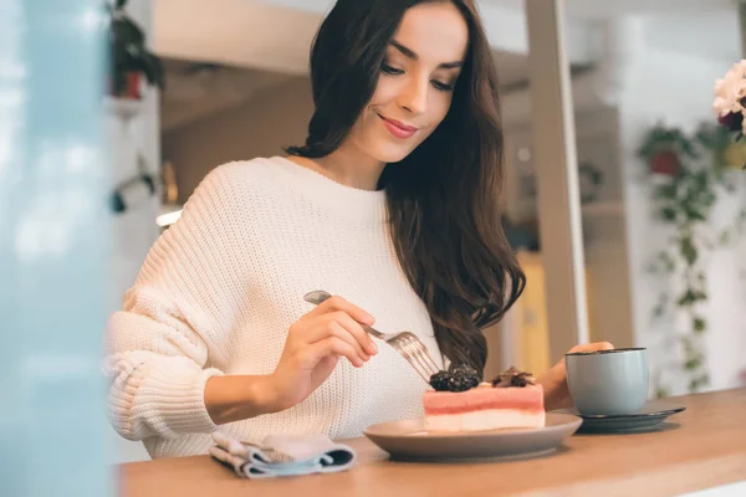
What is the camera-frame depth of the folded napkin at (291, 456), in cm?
89.4
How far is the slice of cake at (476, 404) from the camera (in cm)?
96.4
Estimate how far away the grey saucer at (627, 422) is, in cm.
110.5
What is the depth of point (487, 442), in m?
0.895
